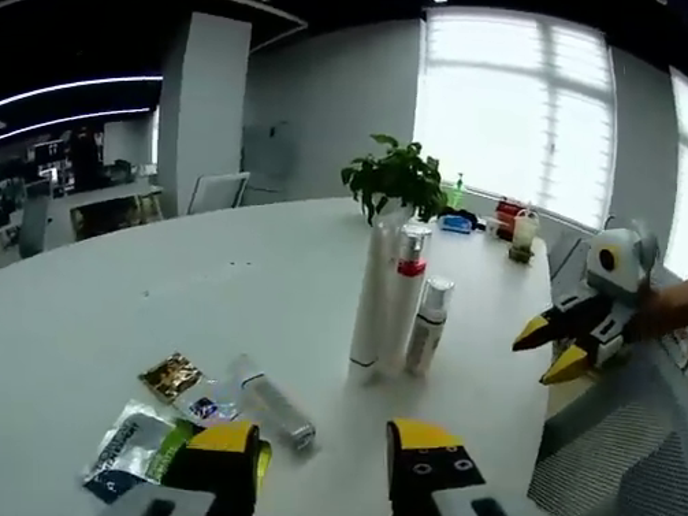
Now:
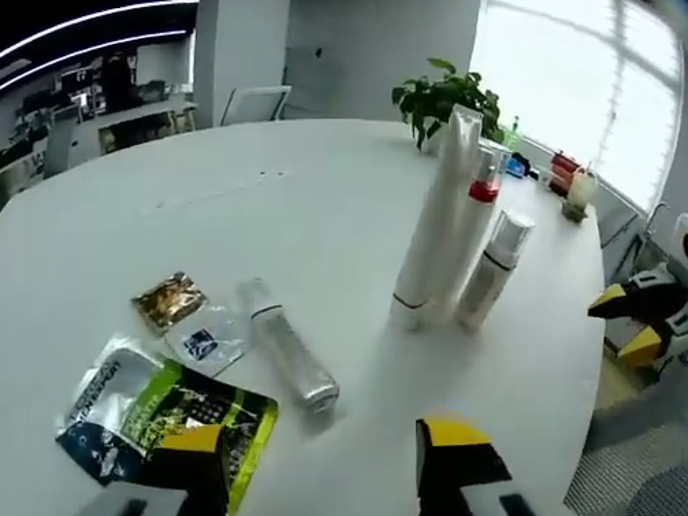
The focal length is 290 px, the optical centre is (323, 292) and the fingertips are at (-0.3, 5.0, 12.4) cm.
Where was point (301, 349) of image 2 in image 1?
[283, 403]
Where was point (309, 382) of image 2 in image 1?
[293, 423]
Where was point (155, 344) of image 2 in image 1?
[165, 409]
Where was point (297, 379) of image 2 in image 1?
[283, 421]
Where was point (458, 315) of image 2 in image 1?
[406, 365]
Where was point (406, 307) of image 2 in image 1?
[361, 366]
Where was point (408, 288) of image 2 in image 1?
[360, 351]
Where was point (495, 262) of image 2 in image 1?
[427, 320]
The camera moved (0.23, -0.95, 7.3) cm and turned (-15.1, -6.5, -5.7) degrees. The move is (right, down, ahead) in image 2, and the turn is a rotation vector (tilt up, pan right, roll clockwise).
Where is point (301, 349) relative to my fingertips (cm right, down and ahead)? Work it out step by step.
Same point in image 1: (283, 403)
Lens distortion: too large to triangulate
Depth by eye ≈ 19.4 cm
Right of the camera = (x - centre x) · depth / focal length = (301 - 323) · 19.4 / 290 = -1.5 cm
Down from the camera = (y - centre y) · depth / focal length = (349 - 292) · 19.4 / 290 = 3.8 cm
Offset = (right, down, depth) - fingertips = (-1.5, 3.8, 19.4) - (-0.3, 5.0, 12.4) = (-1.2, -1.2, 7.0) cm
Would the fingertips close on that exact spot? no
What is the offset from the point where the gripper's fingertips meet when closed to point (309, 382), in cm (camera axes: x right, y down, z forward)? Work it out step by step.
Same point in image 1: (293, 423)
Lens distortion: too large to triangulate
Depth by eye ≈ 17.6 cm
Right of the camera ≈ -0.9 cm
Down from the camera ≈ 5.7 cm
Offset = (right, down, depth) - fingertips = (-0.9, 5.7, 17.6) - (-0.3, 5.0, 12.4) = (-0.6, 0.7, 5.2) cm
Would the fingertips close on that exact spot? no
